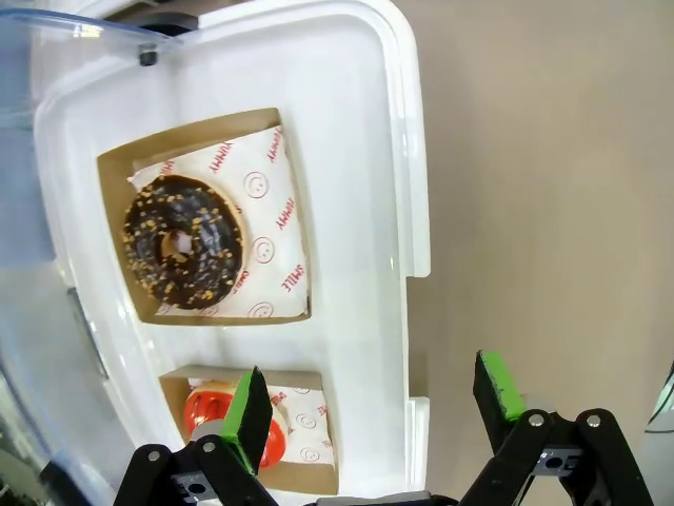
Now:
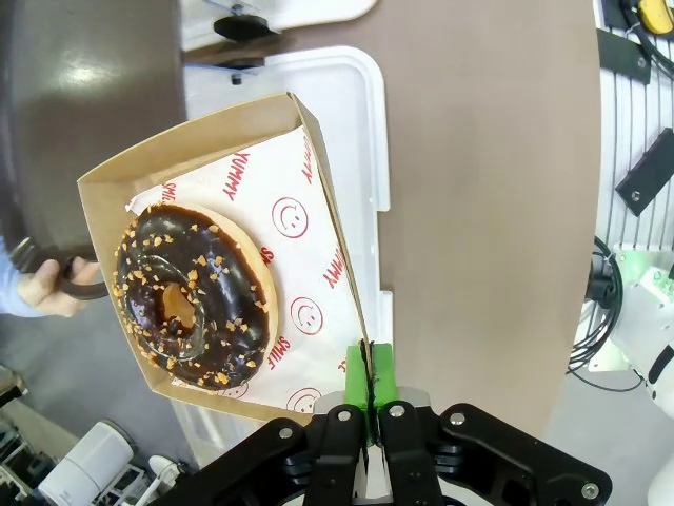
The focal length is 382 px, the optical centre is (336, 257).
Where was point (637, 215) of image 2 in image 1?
out of view
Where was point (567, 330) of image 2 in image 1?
[649, 402]
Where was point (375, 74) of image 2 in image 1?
[398, 27]
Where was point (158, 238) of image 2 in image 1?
moved
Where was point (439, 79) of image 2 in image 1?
[502, 43]
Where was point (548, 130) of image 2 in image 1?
[655, 131]
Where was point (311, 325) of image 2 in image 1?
moved
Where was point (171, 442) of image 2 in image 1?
hidden
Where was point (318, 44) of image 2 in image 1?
out of view
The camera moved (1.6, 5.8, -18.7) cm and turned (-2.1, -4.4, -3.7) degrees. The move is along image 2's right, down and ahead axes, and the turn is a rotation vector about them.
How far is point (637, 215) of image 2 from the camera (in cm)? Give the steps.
Same point in image 1: out of view, so can't triangulate
Estimated depth ≈ 46.6 cm
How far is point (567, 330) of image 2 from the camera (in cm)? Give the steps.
Same point in image 1: (649, 402)
Lens distortion: too large to triangulate
Estimated depth ≈ 43.4 cm
